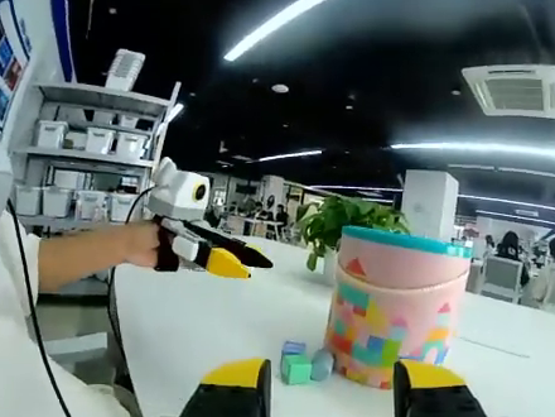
Not the pixel distance, the real one: how far is the blocks at pixel column 302, row 363 from pixel column 312, row 321? Roughly is fine. 0.2 meters.
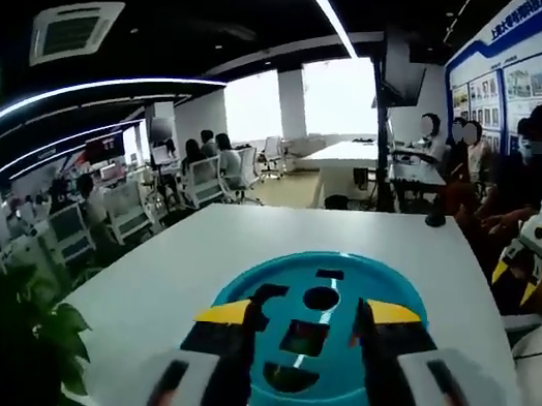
Not the pixel distance, the real one: how far is the teal lid at pixel column 321, row 340 from pixel column 168, row 184? Roughly is fine. 4.0 meters.
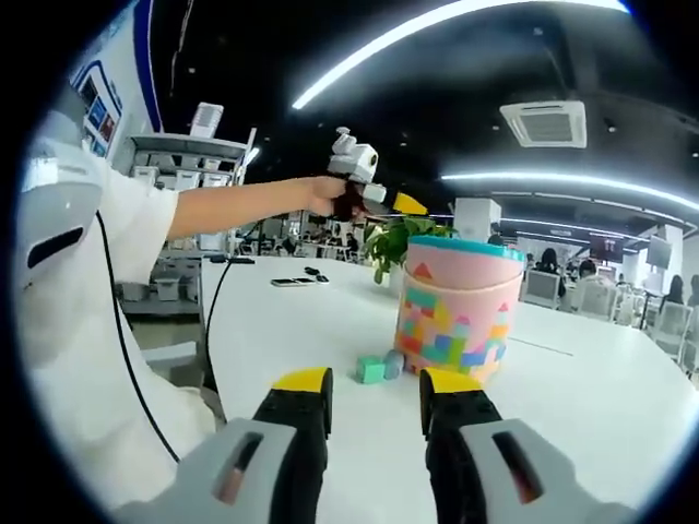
Not the pixel distance, the real one: how far is the pink bucket at pixel column 457, row 309 from pixel column 261, row 134? Roughly is fine. 4.4 meters.
